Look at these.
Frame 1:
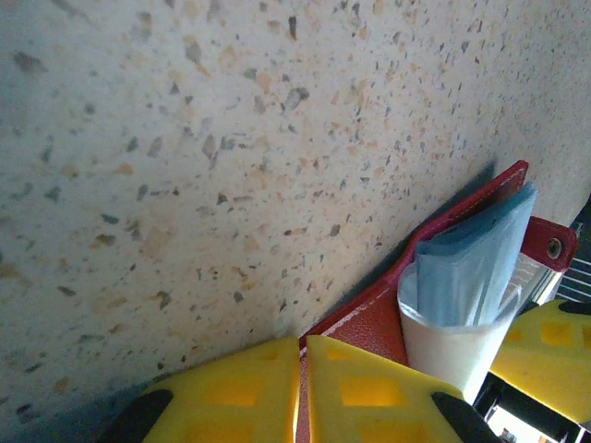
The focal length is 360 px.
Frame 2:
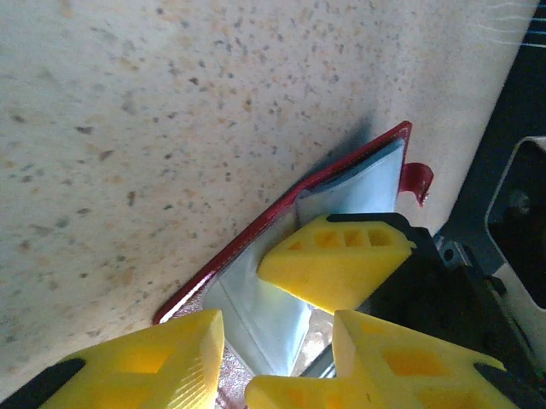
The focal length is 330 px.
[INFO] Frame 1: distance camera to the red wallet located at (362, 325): 10.8 cm.
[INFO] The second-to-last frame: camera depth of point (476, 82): 12.2 cm.
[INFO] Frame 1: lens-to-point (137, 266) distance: 5.7 cm.
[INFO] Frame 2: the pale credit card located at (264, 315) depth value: 16.1 cm.
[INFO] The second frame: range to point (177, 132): 9.1 cm.
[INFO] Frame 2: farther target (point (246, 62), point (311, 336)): Point (311, 336).
